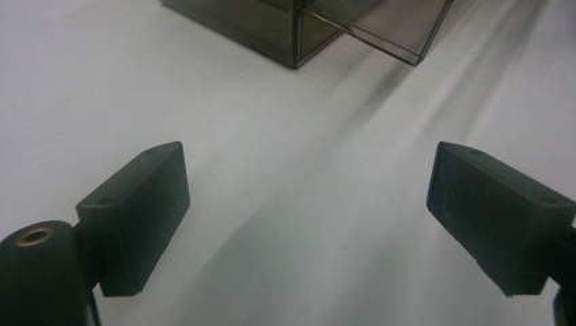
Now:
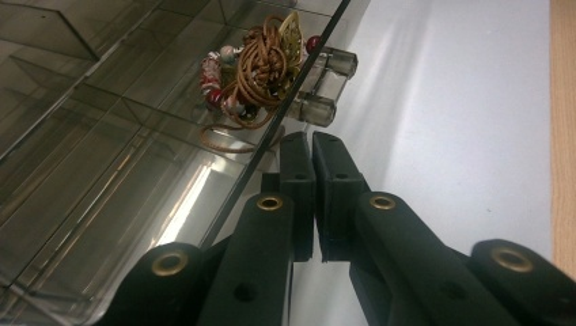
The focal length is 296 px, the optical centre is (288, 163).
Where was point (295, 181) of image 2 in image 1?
on the gripper
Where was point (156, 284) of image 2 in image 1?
on the gripper
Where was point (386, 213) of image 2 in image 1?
on the gripper
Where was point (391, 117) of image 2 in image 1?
[527, 25]
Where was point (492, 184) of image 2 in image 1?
out of view
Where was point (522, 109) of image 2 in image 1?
out of view
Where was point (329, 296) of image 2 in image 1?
[479, 97]
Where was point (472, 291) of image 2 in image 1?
on the gripper
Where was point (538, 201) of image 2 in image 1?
out of view
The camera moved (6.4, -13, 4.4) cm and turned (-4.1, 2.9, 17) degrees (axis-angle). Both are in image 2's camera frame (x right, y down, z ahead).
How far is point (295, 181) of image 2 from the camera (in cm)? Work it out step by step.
Match in image 1: it moves with the camera, so can't triangulate
Depth by eye ≈ 7.7 cm
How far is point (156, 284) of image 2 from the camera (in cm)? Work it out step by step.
Match in image 1: it moves with the camera, so can't triangulate
Depth by eye ≈ 5.2 cm
